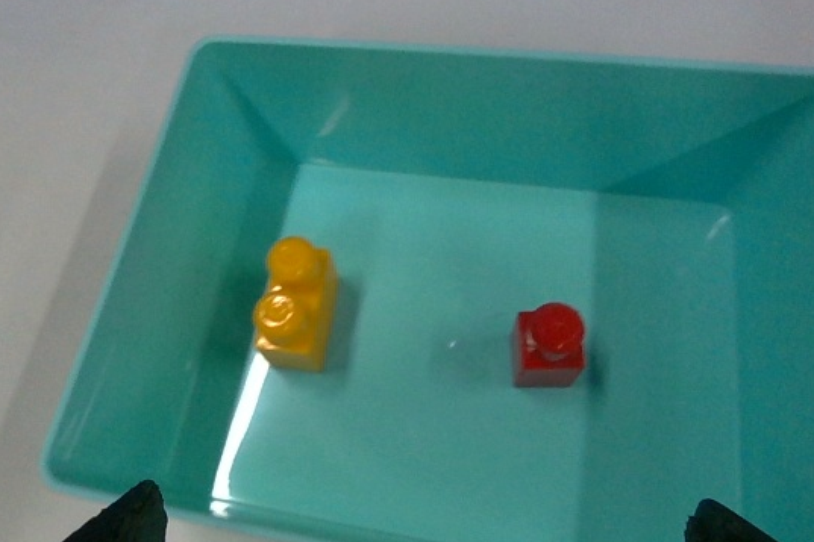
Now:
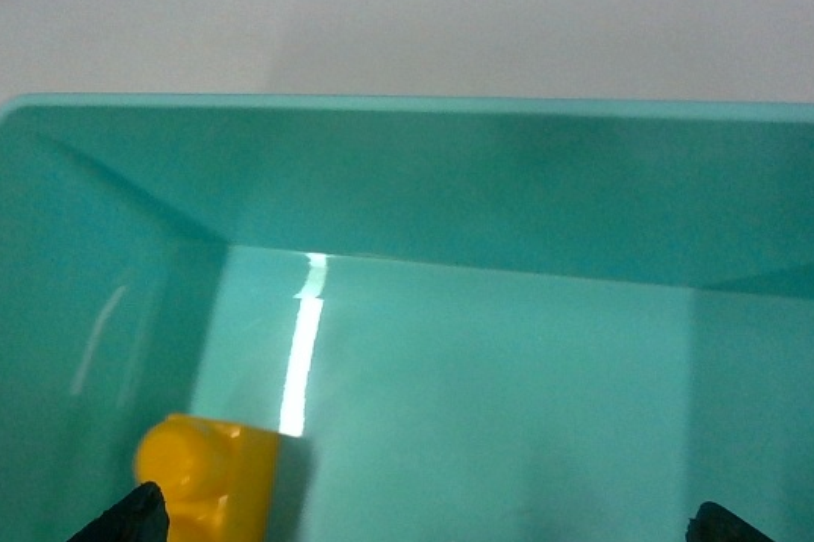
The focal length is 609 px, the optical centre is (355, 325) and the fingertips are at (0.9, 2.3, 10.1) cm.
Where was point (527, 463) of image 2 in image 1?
[498, 289]
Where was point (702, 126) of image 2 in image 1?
[601, 68]
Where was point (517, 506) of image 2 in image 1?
[493, 313]
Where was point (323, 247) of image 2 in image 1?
[360, 165]
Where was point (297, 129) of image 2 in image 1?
[360, 66]
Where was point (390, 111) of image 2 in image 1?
[416, 52]
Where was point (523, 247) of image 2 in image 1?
[490, 160]
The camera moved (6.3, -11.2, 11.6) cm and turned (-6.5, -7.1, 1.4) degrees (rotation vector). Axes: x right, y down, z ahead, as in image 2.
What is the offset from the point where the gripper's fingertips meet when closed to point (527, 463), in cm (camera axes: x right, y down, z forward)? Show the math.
Match in image 1: (498, 289)
Lens distortion: small
With the camera's turn undone = (498, 289) rotated by (6.5, 7.1, -1.4) degrees = (581, 211)
Parallax in y = 211 - 463 = -252 px
Pixels from centre = 211 - 325 = -114 px
Depth = (focal length * move down - pixels from centre * move ahead) / parallax = (609 * (-11.2) - (-114) * 11.6) / (-252) = (-6820.8 - (-1322.4)) / (-252) = -5498.4 / (-252) = 21.8 cm
Right of the camera = (x - centre x) * depth / focal length = (527 - 355) * 21.8 / 609 = 6.2 cm
Down from the camera = (y - centre y) * depth / focal length = (463 - 325) * 21.8 / 609 = 4.9 cm
From the fingertips = (right, down, depth) - fingertips = (6.2, 4.9, 21.8) - (0.9, 2.3, 10.1) = (5.3, 2.6, 11.7) cm
Between the fingers? no
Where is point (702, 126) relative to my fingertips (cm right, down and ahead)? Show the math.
Match in image 1: (601, 68)
Lens distortion: small
With the camera's turn undone = (601, 68) rotated by (6.5, 7.1, -1.4) degrees = (704, -46)
Parallax in y = -46 - 126 = -172 px
Pixels from centre = -46 - 325 = -371 px
Depth = (focal length * move down - pixels from centre * move ahead) / parallax = (609 * (-11.2) - (-371) * 11.6) / (-172) = (-6820.8 - (-4303.6)) / (-172) = -2517.2 / (-172) = 14.6 cm
Right of the camera: about 8.4 cm
Down from the camera: about -4.9 cm
From the fingertips = (right, down, depth) - fingertips = (8.4, -4.9, 14.6) - (0.9, 2.3, 10.1) = (7.5, -7.2, 4.5) cm
Between the fingers? no
